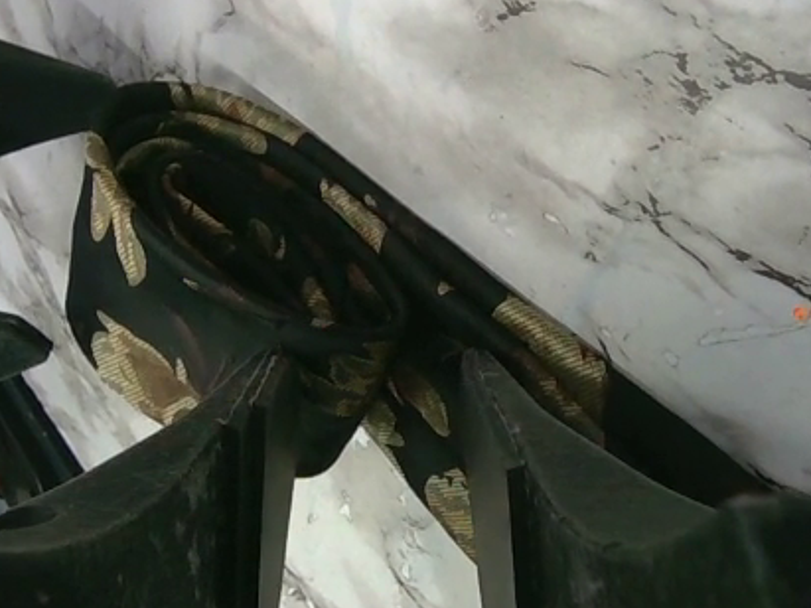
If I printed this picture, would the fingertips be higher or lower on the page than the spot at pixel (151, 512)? higher
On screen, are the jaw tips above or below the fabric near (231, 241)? below
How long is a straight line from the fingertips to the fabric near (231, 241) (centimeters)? 4.3
